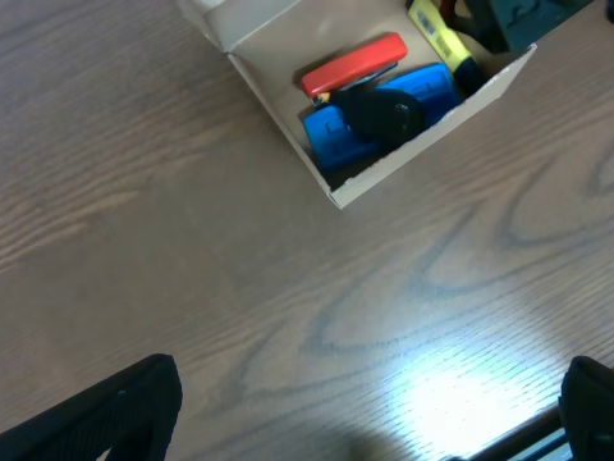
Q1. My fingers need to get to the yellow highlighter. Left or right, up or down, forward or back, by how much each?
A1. I'd say 3.6 in right, 1.7 in up and 13.5 in forward.

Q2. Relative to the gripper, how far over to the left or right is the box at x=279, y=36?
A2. Maybe 2.8 in left.

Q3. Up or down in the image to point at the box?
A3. Up.

